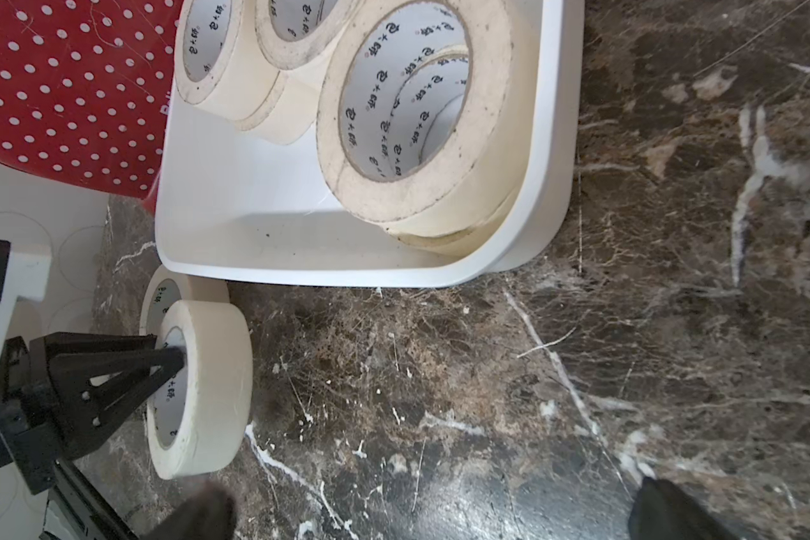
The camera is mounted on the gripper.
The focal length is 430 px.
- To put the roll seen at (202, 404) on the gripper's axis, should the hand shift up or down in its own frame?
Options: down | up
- down
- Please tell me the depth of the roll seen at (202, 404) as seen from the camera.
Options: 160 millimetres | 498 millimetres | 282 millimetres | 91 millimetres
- 282 millimetres
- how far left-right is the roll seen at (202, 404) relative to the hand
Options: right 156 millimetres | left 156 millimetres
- left 156 millimetres
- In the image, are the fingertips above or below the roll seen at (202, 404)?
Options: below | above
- below
